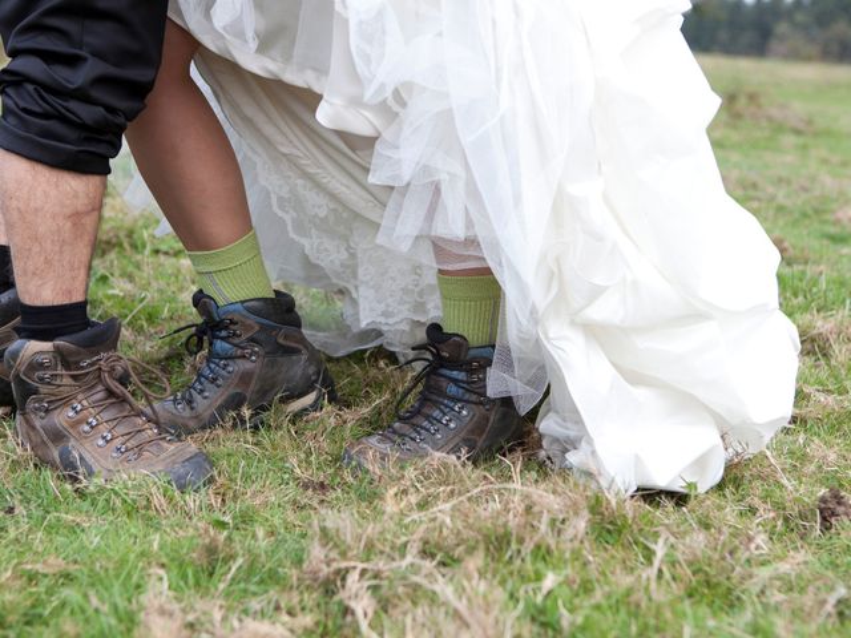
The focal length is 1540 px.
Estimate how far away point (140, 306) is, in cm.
249.3
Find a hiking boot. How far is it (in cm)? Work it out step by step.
Position in the image: (93, 412)
Edge pixels: (11, 346), (194, 487)
Size in pixels = √((194 − 11)² + (487 − 346)²) = 231 px
True size ≈ 27.0 cm
Distance = focal length × true size / size in pixels = 1540 × 27.0 / 231 = 180.0 cm
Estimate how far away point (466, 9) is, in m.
1.688
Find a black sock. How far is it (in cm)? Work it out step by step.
Position in the image: (53, 320)
Edge pixels: (15, 330), (88, 315)
Size in pixels = √((88 − 15)² + (330 − 315)²) = 75 px
True size ≈ 8.7 cm
Distance = focal length × true size / size in pixels = 1540 × 8.7 / 75 = 178.6 cm
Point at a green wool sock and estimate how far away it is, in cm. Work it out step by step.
Position in the image: (233, 271)
Edge pixels: (193, 266), (267, 277)
Size in pixels = √((267 − 193)² + (277 − 266)²) = 75 px
True size ≈ 9.8 cm
Distance = focal length × true size / size in pixels = 1540 × 9.8 / 75 = 201.2 cm
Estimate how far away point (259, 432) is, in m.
1.951
